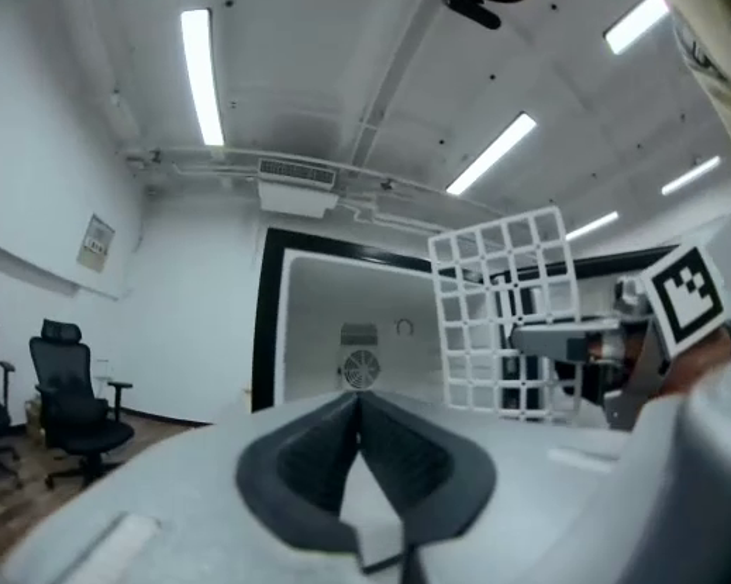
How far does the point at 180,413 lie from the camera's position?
1.81m

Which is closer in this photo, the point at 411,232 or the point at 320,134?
the point at 320,134

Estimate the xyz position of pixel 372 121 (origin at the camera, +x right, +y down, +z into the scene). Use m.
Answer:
(0.107, -1.857, 1.941)

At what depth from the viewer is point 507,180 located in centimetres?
279.8

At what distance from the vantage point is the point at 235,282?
2.35m

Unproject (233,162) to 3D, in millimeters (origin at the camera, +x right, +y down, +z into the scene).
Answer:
(-1588, -1592, 2050)

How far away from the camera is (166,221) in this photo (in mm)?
2097

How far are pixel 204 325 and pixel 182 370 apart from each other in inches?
24.72

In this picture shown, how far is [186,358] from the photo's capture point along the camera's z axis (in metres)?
1.97

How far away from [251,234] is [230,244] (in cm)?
30.9

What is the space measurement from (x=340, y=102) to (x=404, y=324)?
2347 millimetres

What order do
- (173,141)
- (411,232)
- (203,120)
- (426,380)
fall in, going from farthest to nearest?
(411,232) → (173,141) → (203,120) → (426,380)

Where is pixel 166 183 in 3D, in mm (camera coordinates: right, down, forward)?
(-2676, -1491, 1987)

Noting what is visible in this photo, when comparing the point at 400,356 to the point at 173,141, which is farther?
the point at 173,141

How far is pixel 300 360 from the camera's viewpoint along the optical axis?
0.39 m

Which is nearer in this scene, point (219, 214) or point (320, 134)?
point (320, 134)

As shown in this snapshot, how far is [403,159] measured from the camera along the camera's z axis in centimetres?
260.4

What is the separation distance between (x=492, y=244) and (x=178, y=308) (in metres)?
4.80

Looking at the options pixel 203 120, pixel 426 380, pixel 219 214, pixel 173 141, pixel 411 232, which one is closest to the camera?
pixel 426 380

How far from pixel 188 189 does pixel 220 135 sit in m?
1.52

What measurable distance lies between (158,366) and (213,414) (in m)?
0.90

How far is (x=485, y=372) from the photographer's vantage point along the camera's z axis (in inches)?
14.71

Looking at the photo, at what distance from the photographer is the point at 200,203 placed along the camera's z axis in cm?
230.9
